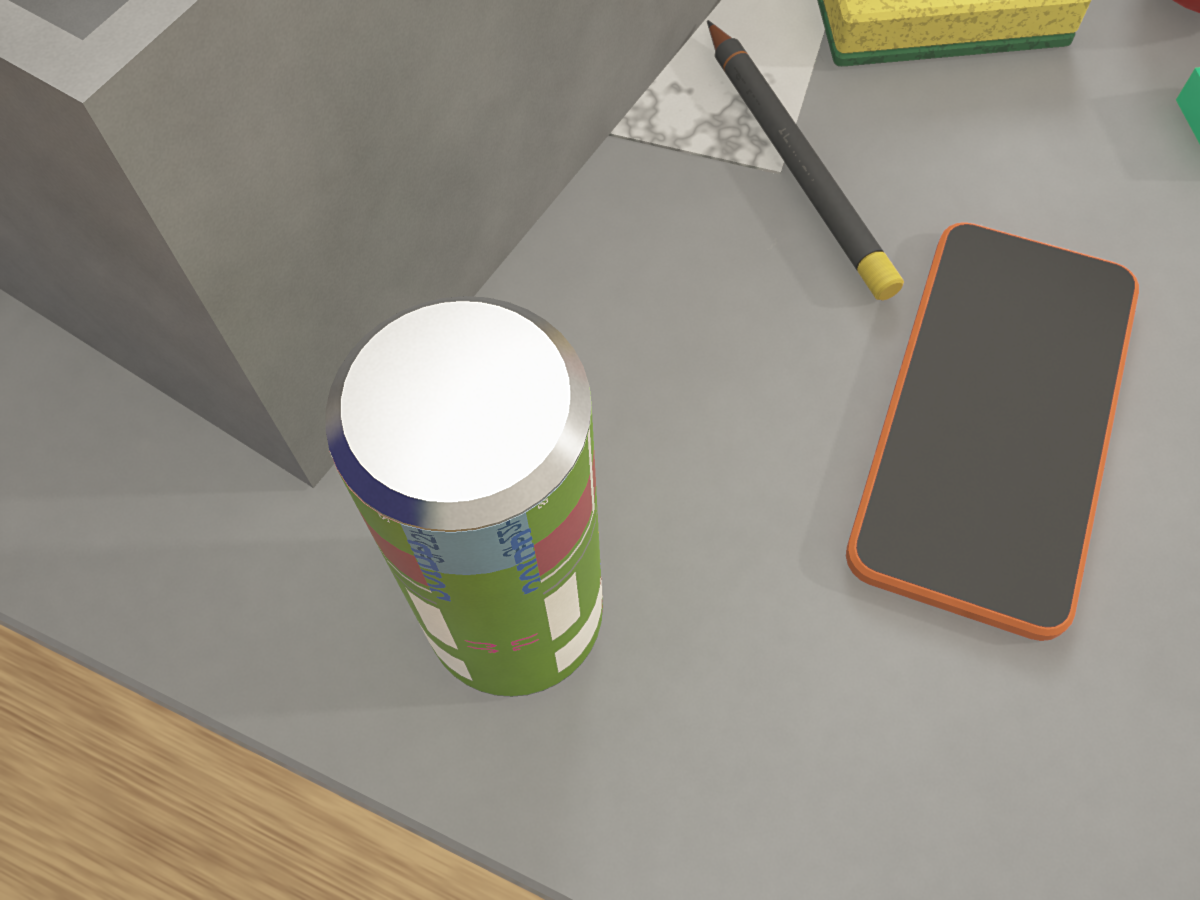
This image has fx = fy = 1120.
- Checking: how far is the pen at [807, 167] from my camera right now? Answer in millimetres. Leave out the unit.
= 398
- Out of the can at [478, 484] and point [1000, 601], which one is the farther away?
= point [1000, 601]
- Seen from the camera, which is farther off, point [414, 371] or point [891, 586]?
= point [891, 586]
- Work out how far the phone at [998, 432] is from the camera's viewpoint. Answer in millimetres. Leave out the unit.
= 353
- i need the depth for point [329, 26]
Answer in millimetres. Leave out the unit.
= 253
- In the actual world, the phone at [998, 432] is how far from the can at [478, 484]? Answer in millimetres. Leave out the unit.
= 207
